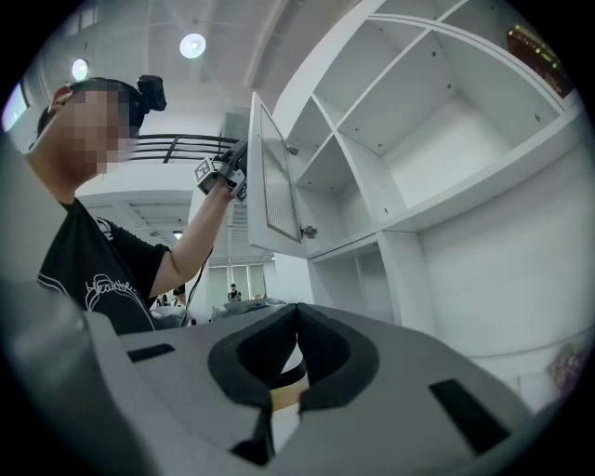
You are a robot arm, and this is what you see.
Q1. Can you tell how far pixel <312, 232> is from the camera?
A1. That's 20.6 inches.

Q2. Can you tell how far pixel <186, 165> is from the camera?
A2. That's 60.8 inches.

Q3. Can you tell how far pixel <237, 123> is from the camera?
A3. That's 110.2 inches.

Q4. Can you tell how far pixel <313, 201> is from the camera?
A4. That's 23.3 inches.

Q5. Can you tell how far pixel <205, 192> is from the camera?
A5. That's 13.7 inches.

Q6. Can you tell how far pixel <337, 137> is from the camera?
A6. That's 13.5 inches.

